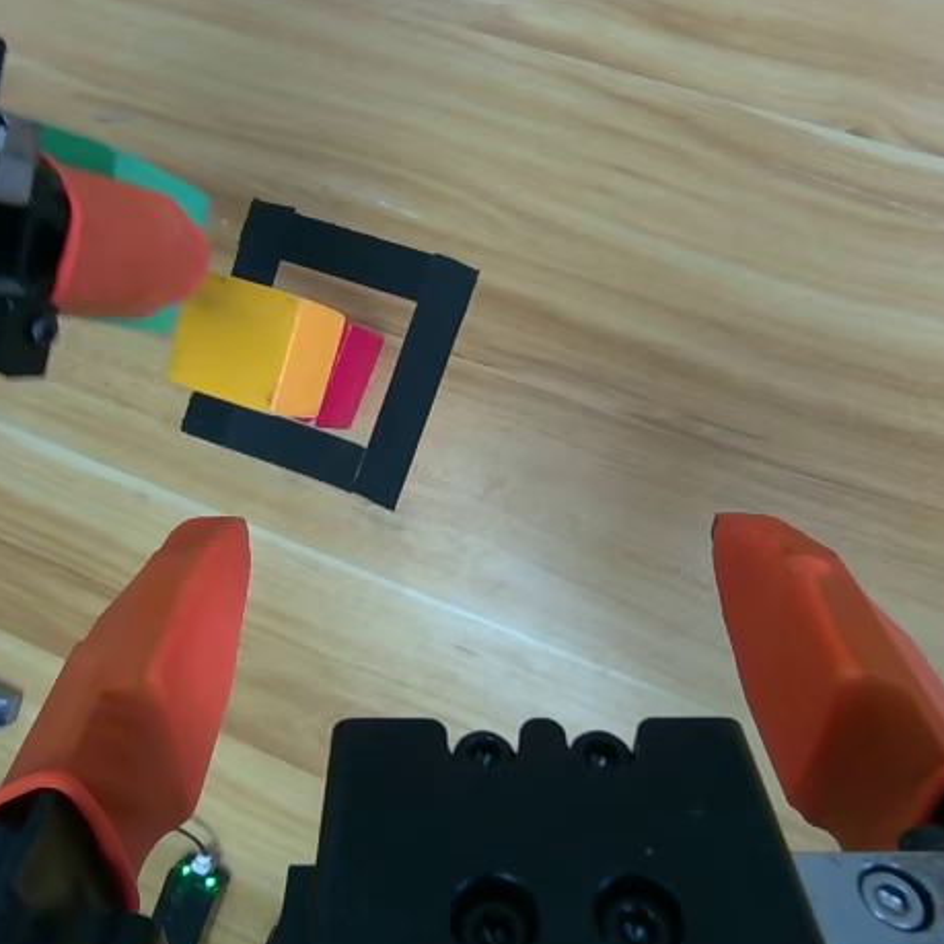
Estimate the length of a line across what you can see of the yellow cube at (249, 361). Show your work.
True span ≈ 3.8 cm
Opposite edges: (237, 404), (272, 288)
Span in pixels = √((272 − 237)² + (404 − 288)²) = 121 px
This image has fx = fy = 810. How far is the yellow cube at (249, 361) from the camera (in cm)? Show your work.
Depth = focal length × true span ÷ span in pixels = 810 × 3.8 ÷ 121 = 25.4 cm
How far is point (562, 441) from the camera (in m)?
0.316
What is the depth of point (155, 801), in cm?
10.3
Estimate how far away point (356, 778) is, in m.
0.079
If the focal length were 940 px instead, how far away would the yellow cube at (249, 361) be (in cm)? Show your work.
Depth = focal length × true span ÷ span in pixels = 940 × 3.8 ÷ 121 = 29.5 cm
